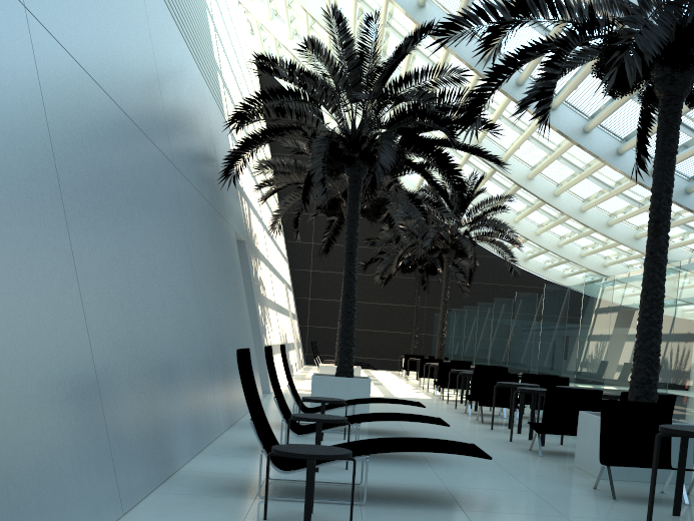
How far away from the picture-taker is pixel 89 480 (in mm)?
5170

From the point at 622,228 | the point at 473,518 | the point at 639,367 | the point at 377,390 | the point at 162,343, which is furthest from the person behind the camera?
the point at 622,228

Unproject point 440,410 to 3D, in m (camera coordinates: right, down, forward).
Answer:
(1.86, 2.96, 17.26)

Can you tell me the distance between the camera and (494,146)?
90.8 feet

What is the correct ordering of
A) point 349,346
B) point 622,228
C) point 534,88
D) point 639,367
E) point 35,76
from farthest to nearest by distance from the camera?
point 622,228
point 349,346
point 534,88
point 639,367
point 35,76

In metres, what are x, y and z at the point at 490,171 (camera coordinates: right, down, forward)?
(4.69, -2.82, 29.64)

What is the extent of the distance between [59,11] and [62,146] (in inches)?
49.0

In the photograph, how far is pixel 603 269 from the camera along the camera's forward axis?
110 ft

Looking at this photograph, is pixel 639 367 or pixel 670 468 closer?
pixel 670 468

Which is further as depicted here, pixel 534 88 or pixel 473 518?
pixel 534 88

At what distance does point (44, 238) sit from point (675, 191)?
18.8 m

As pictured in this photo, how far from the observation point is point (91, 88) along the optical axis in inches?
292

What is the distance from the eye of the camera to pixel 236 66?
26.6 meters

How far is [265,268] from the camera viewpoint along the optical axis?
955 inches

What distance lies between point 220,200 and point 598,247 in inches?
754

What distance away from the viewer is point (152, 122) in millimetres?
10060

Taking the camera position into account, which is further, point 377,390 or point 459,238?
point 459,238

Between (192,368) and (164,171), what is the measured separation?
224 cm

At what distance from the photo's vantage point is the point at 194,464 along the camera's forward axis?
322 inches

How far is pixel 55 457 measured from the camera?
468 centimetres

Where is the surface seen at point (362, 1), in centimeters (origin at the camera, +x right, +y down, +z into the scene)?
(43, -665, 2499)

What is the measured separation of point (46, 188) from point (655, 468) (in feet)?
15.8

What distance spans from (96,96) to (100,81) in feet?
1.04
